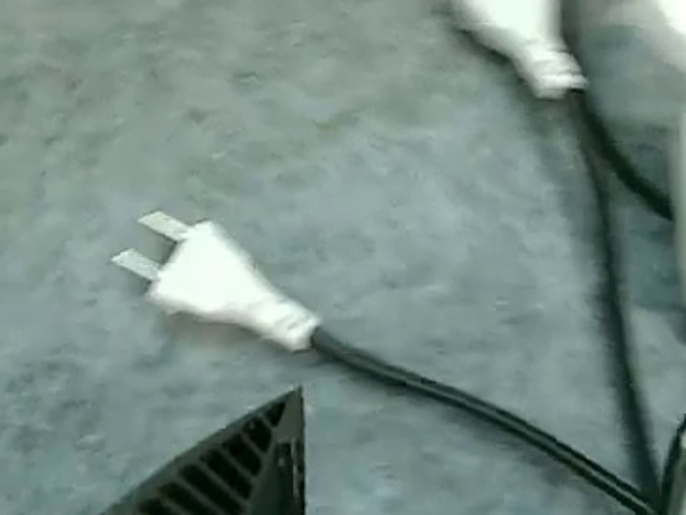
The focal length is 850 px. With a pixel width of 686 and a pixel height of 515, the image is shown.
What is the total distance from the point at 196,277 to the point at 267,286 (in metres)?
0.018

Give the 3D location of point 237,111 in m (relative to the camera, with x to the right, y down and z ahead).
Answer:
(-0.030, -0.041, 0.240)

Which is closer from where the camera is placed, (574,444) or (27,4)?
(574,444)

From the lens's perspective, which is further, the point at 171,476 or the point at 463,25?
the point at 463,25

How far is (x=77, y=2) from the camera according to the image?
0.263 metres

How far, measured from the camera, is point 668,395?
19.5cm

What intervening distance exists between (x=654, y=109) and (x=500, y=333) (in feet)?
0.241

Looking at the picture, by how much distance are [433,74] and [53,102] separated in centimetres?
11.0

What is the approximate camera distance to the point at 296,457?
12.0 centimetres

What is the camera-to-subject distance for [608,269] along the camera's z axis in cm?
20.6

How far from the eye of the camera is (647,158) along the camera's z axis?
218mm

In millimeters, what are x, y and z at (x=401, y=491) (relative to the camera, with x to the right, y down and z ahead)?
(13, 54, 194)

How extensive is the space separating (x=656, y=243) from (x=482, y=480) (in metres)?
0.073

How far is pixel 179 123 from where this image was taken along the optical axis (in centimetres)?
24.1

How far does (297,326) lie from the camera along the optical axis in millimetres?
207

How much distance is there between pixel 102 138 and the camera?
0.796ft

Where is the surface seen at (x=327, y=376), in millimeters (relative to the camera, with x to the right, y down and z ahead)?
(-4, 29, 207)

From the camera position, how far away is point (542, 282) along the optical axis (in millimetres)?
209

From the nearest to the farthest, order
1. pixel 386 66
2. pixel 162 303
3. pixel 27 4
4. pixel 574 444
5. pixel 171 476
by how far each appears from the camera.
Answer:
pixel 171 476, pixel 574 444, pixel 162 303, pixel 386 66, pixel 27 4

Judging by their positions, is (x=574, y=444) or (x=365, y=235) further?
(x=365, y=235)

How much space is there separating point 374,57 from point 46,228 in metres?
0.103

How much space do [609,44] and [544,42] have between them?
0.077 feet

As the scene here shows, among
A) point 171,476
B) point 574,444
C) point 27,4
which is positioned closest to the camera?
point 171,476
